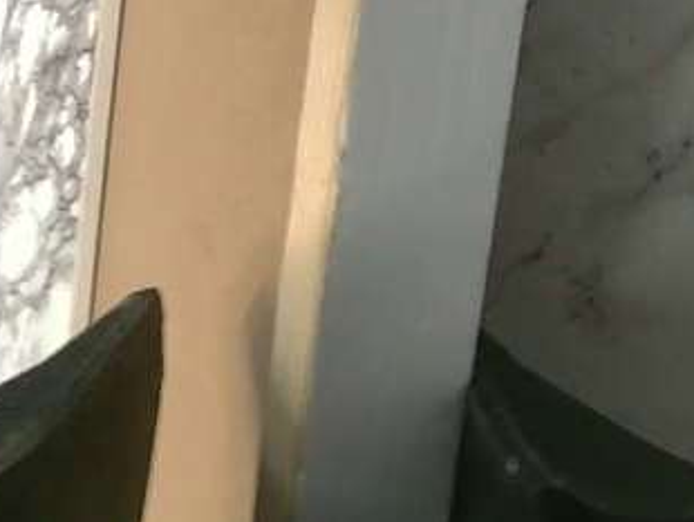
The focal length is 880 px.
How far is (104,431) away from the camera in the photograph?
0.353ft

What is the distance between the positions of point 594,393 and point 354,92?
13.8 cm

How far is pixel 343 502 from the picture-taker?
0.334ft

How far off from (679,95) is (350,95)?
123 millimetres

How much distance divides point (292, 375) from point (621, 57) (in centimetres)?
13.7

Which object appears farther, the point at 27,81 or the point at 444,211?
the point at 27,81

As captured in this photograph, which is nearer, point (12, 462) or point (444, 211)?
point (12, 462)

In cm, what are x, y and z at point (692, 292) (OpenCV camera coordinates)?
(7.4, 0.7, 18.9)

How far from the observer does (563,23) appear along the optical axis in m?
0.214

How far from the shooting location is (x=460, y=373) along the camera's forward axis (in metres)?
0.106

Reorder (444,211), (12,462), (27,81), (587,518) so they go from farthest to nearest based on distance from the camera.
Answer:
(27,81)
(444,211)
(12,462)
(587,518)

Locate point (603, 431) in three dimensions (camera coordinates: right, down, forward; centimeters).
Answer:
(2.6, 1.7, 8.9)

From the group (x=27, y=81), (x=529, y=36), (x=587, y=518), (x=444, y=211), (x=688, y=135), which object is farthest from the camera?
(x=27, y=81)

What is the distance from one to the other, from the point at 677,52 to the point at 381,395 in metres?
0.128

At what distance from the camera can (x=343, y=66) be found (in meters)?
0.093

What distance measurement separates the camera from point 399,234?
9.8 cm

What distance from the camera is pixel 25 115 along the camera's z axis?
1.754ft

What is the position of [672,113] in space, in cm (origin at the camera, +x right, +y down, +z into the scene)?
(7.2, -3.3, 19.2)

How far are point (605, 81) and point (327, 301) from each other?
13.4cm

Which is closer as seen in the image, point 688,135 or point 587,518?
point 587,518

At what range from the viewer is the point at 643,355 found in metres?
0.198

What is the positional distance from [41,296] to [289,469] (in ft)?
1.443

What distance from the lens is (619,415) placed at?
0.668 feet
